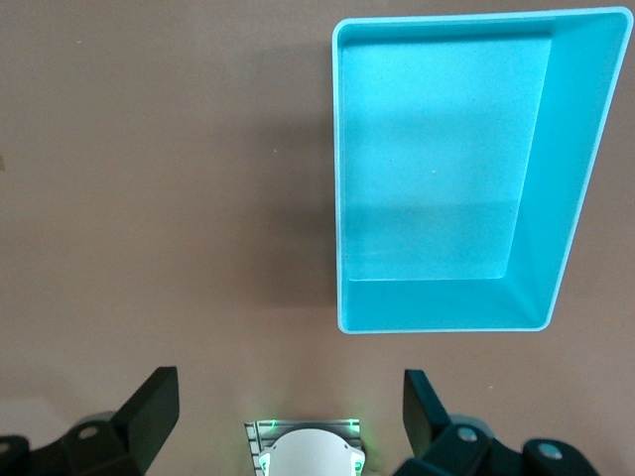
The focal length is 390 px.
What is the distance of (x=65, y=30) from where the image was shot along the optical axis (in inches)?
15.97

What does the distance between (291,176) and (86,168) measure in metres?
0.253

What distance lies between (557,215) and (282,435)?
54.6 centimetres

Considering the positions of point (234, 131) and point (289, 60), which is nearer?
point (289, 60)

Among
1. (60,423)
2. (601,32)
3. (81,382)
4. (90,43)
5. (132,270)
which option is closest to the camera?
(601,32)

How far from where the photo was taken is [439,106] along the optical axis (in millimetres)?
428

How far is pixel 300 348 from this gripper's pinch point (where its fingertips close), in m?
0.431

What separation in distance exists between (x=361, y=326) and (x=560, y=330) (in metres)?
0.323

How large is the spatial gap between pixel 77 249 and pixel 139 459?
489 millimetres

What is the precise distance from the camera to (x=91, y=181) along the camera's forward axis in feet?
1.564

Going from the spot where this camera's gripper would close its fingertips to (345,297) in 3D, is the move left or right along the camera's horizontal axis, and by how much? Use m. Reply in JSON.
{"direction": "right", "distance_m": 0.043}

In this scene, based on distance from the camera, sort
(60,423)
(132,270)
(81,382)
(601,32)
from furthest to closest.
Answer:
(60,423), (81,382), (132,270), (601,32)

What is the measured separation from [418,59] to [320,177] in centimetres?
16.7

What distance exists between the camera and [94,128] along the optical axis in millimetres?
449

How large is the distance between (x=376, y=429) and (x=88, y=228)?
1.804 feet

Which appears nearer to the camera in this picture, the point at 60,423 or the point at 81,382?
the point at 81,382

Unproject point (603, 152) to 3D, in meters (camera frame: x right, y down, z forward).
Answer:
(0.332, -0.102, 0.445)

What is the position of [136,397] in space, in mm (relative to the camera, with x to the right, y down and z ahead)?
(-60, 52, 125)

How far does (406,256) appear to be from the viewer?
510 millimetres

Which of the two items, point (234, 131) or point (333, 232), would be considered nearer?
point (234, 131)

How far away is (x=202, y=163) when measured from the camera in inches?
18.24

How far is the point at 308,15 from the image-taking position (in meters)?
0.394

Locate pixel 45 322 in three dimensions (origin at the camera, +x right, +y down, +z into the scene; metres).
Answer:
(-0.414, 0.126, 0.573)

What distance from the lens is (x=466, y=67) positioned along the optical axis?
0.410 metres

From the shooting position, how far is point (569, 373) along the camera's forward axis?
0.591 metres

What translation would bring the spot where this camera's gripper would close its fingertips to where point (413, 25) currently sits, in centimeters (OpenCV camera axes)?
(9.0, -24.2, 15.9)

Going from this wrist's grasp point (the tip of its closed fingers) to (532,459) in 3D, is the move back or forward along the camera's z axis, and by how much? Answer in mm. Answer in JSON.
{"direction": "back", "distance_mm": 70}
